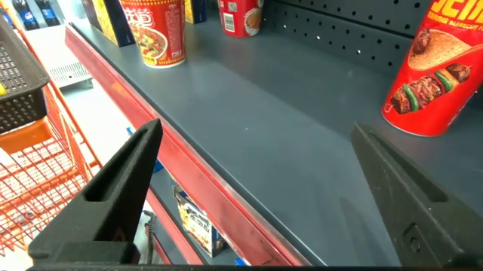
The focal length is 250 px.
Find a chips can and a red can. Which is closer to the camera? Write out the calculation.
Chips can: pixel (440, 75), depth ~ 22.9 cm
Red can: pixel (240, 11), depth ~ 44.2 cm
Depths: 22.9 < 44.2
Closer to the camera: chips can
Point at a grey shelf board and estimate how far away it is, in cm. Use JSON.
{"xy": [264, 98], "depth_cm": 32.5}
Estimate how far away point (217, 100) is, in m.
0.322
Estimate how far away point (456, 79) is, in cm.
22.3
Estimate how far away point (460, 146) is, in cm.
26.8
